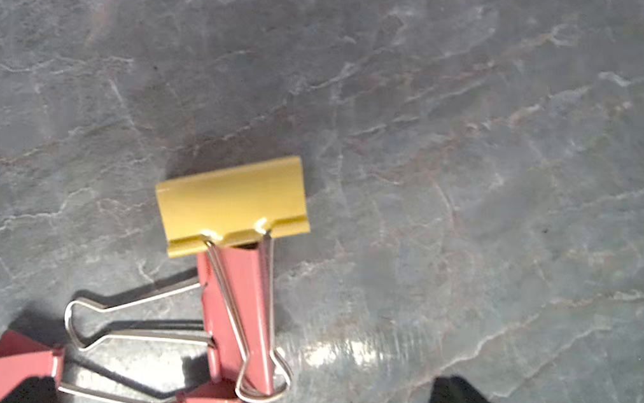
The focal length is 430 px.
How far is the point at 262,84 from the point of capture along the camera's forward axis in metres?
0.156

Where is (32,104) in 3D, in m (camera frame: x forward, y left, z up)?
(0.139, 0.107, 0.033)

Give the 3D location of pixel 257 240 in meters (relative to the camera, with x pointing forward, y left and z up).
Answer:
(0.152, 0.024, -0.013)

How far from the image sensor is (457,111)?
0.574ft

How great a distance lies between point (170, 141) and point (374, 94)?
7.9 centimetres

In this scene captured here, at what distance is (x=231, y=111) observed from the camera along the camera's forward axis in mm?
156

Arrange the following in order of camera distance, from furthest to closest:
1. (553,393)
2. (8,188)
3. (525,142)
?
(553,393)
(525,142)
(8,188)

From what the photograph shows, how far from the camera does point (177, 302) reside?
0.165 m

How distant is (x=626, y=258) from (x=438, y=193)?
0.082 metres

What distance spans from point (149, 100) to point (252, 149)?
0.042m

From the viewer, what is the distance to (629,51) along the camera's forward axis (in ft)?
0.609

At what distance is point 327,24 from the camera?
158 mm

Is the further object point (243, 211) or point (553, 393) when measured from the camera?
point (553, 393)

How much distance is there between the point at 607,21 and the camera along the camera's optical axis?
18.1cm

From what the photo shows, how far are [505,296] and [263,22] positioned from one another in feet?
0.458

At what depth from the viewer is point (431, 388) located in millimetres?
195

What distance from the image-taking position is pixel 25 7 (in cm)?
13.2

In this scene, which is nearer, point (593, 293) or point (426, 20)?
point (426, 20)

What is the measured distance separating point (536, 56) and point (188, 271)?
0.503 feet

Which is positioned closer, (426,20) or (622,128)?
(426,20)

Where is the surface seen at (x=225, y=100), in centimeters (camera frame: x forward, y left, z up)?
(15.4, 3.7, 3.6)

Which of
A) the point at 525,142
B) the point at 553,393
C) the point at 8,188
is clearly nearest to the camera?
the point at 8,188

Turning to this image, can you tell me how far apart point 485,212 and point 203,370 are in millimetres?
126
